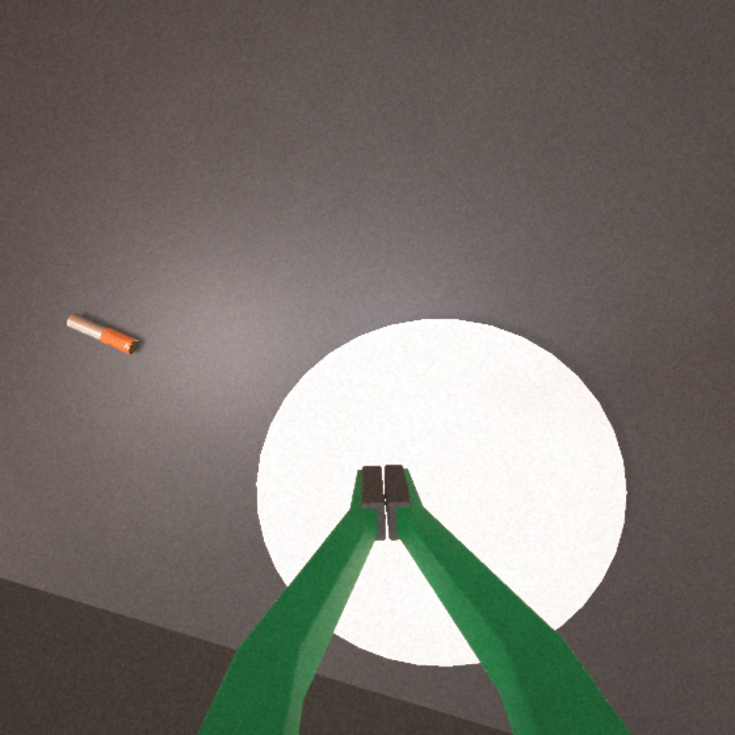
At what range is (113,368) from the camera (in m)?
0.31

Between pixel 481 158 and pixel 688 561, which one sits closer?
pixel 481 158

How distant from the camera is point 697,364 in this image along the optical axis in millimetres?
279

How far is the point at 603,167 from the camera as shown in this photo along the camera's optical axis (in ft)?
0.87

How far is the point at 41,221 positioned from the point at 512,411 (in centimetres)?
32.6

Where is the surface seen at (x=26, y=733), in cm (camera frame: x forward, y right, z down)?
(121.9, -91.3, 98.0)

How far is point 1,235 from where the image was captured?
0.977 ft

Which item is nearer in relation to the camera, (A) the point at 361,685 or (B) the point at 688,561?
(B) the point at 688,561

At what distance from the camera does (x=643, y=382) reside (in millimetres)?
283

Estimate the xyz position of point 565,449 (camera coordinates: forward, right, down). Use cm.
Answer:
(28.2, 12.2, 5.1)

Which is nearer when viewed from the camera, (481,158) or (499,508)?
(481,158)

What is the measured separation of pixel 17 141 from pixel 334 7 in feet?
0.70

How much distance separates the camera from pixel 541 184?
0.27m

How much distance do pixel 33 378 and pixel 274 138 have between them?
0.23 metres

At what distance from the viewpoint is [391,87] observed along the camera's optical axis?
0.880 feet

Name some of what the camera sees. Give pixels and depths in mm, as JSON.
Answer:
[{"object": "battery", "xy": [103, 334], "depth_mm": 292}, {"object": "plate", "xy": [467, 463], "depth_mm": 294}]

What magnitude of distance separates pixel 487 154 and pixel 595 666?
0.35 m

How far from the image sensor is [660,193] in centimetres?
26.6
